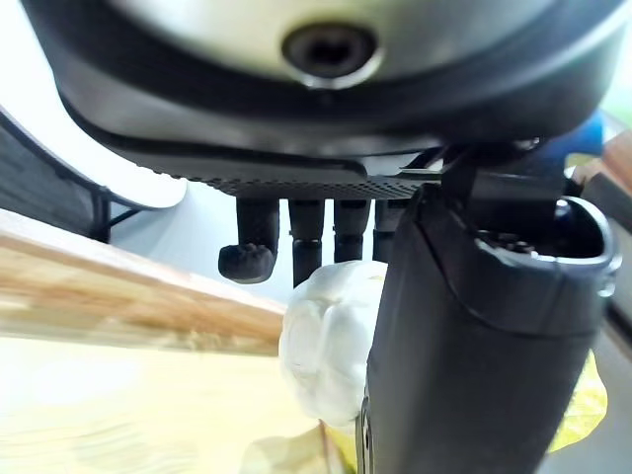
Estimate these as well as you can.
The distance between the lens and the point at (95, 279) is 19.3 centimeters.
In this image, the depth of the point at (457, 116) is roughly 4.2 centimeters.
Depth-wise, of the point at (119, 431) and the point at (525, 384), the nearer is the point at (525, 384).
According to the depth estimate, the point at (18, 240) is 15.4 centimeters from the camera.
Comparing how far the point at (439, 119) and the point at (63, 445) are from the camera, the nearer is the point at (439, 119).
